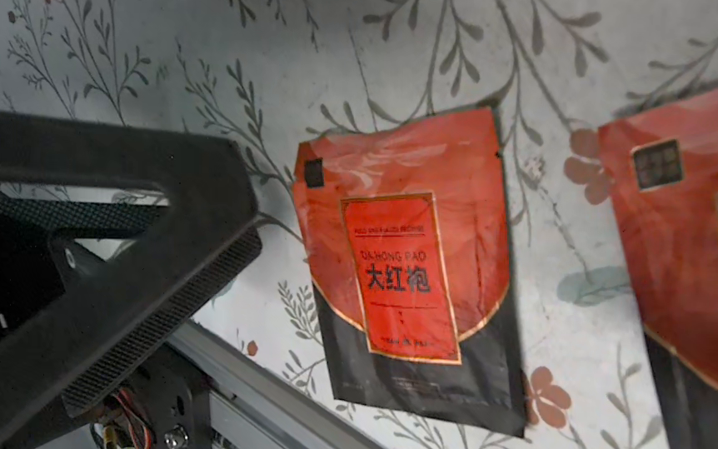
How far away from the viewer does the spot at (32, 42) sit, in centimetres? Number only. 33.0
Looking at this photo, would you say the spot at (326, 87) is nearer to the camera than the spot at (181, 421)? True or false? true
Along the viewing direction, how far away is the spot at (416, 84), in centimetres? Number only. 16.2
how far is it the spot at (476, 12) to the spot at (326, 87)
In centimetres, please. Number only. 5.9
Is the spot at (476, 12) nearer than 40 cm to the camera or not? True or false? true
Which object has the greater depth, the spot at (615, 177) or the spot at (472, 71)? spot at (472, 71)
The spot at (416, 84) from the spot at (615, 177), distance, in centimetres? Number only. 6.4
